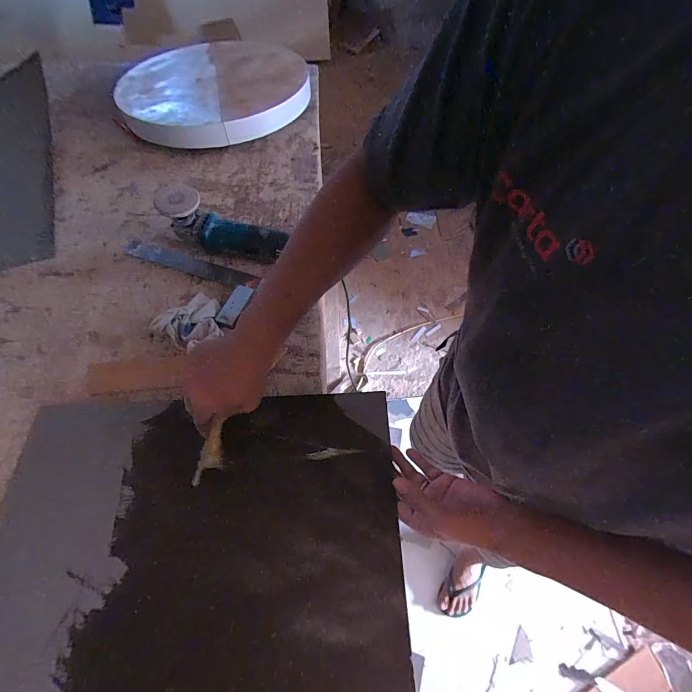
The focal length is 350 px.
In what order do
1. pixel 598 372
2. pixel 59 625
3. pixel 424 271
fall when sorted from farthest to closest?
pixel 424 271
pixel 59 625
pixel 598 372

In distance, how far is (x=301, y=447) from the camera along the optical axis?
1.583 feet

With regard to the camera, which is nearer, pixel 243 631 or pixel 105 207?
pixel 243 631

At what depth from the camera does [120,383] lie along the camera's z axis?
0.574 metres

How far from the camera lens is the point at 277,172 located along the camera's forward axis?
81.9cm

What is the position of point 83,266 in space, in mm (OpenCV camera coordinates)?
(-522, -157, 685)

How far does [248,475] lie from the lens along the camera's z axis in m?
0.465

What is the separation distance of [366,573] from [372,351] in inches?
43.90

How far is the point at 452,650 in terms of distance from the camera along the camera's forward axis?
102.8cm

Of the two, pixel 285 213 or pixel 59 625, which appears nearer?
pixel 59 625

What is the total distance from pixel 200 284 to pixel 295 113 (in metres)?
0.516

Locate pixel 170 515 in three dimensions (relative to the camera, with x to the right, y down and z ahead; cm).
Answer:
(-22.3, 21.5, 44.0)

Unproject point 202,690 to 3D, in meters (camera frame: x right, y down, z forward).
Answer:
(-0.152, 0.365, 0.366)

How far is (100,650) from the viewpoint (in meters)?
0.377

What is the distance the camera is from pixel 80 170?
764mm

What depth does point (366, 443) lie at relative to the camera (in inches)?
19.21

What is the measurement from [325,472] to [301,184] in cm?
64.7

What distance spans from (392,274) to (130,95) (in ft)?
3.913

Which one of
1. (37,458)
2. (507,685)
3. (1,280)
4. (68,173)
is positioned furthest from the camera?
(507,685)

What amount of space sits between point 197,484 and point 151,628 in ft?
0.500

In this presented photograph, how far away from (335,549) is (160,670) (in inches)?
8.58

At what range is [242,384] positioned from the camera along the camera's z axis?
552 millimetres

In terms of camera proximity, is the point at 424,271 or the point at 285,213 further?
the point at 424,271
